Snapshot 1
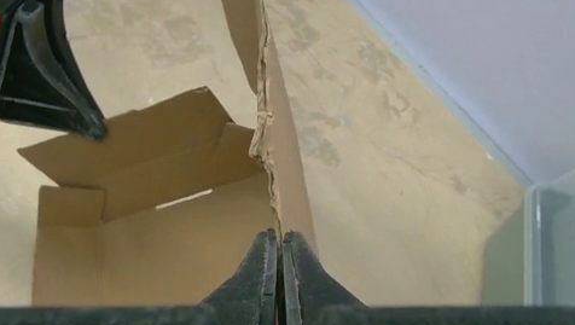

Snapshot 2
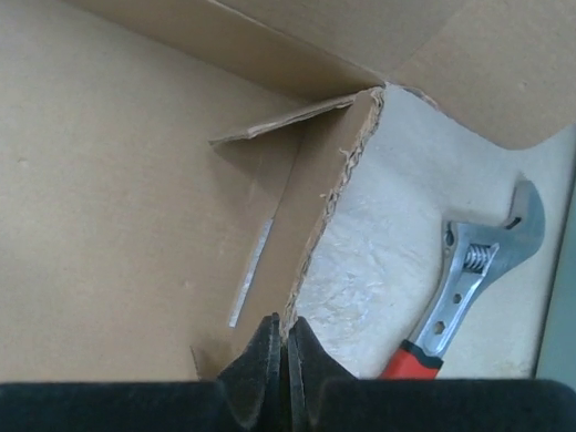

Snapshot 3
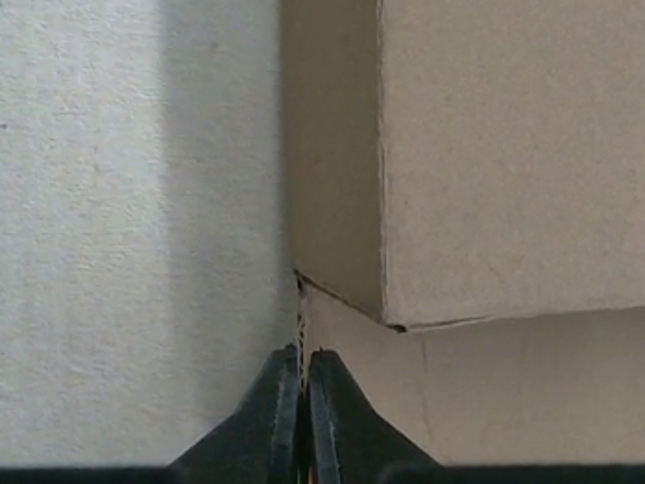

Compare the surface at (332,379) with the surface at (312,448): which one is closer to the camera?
The surface at (312,448)
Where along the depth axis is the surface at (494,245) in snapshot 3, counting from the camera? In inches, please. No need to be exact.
Approx. 5 inches
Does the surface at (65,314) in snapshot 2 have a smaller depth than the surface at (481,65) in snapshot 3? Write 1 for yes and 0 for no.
0
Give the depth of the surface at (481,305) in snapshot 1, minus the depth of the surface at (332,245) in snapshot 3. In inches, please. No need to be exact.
16 inches
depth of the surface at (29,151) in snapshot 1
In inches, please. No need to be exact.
Approx. 16 inches
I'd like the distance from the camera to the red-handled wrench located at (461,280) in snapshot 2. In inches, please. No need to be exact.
Approx. 11 inches
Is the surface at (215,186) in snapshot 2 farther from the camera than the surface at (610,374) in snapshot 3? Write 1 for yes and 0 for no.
1
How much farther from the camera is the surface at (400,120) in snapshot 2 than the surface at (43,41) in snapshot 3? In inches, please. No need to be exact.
5 inches
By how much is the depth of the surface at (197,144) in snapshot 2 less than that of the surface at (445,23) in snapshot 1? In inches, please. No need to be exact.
17 inches
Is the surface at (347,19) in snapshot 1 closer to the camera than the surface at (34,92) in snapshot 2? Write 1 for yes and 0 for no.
0
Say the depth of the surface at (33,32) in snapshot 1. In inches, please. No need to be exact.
Approx. 13 inches
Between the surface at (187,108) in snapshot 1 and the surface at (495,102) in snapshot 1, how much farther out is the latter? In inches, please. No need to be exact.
Approx. 10 inches
